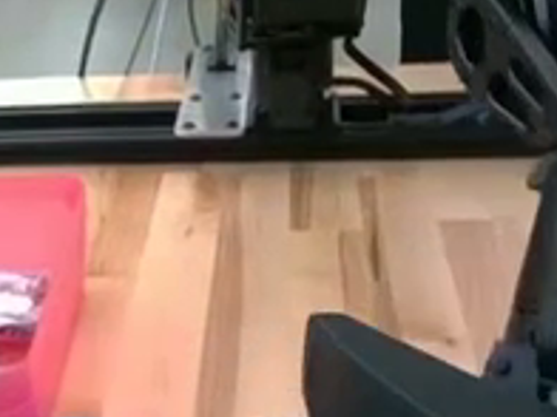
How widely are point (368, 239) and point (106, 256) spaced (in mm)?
157

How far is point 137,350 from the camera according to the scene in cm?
48.2

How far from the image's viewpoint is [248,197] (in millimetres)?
628

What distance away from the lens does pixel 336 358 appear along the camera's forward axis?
102mm

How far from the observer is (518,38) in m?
0.275

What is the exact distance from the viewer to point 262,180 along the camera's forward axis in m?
0.649

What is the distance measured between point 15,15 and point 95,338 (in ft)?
11.495

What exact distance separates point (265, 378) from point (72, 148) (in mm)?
283

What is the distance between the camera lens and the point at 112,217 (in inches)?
23.88

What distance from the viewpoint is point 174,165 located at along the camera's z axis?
66.8 centimetres

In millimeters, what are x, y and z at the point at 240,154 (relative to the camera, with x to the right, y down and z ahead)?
(-30, -39, 674)

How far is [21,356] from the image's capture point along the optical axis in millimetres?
467

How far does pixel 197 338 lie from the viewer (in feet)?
1.618

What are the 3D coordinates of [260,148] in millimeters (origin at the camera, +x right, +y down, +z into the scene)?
(-16, -43, 671)

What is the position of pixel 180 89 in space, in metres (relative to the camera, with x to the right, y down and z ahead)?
(-0.084, -0.100, 0.776)

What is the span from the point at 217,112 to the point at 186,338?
247mm

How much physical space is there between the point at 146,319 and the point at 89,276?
0.058 metres
